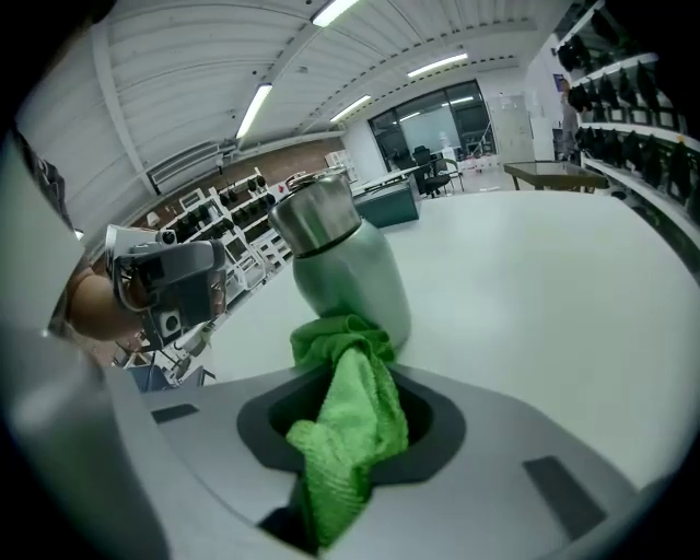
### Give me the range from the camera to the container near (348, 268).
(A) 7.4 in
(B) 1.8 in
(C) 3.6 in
C

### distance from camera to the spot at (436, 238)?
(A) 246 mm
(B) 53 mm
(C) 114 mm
A

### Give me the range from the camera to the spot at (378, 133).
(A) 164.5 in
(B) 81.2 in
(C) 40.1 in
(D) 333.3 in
A

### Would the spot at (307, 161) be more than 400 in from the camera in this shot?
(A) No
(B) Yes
A

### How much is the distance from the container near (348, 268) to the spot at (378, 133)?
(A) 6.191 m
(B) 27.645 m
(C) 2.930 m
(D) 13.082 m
A

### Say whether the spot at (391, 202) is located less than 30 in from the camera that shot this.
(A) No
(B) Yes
B

